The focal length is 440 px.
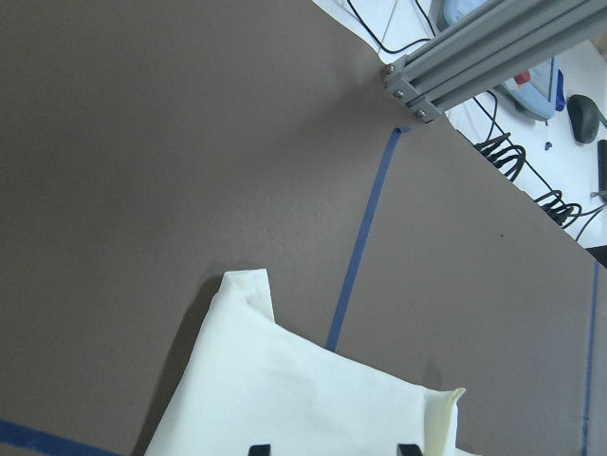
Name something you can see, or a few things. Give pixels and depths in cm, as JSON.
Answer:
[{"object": "shirt", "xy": [284, 399], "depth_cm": 31.0}, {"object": "aluminium post", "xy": [473, 56], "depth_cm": 37.2}]

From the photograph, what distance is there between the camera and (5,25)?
0.851 feet

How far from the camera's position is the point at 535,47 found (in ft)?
1.153

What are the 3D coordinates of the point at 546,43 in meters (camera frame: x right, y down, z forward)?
(0.191, -0.147, 0.345)

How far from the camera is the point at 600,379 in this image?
57.0cm

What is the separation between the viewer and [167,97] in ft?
1.011

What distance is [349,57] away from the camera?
419 mm

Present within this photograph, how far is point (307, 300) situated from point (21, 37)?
0.835ft

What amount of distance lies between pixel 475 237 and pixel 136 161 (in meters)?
0.354

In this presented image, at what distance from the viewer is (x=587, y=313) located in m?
0.583

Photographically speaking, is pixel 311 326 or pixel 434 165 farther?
pixel 434 165

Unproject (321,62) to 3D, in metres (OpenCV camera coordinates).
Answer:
(0.016, -0.152, 0.398)

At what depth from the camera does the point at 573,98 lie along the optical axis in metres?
0.897

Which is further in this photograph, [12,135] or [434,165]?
[434,165]

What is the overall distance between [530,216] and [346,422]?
366 millimetres

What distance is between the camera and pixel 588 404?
54.2 cm

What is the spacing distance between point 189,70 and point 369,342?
0.255 m

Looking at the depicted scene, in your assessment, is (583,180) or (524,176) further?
(583,180)
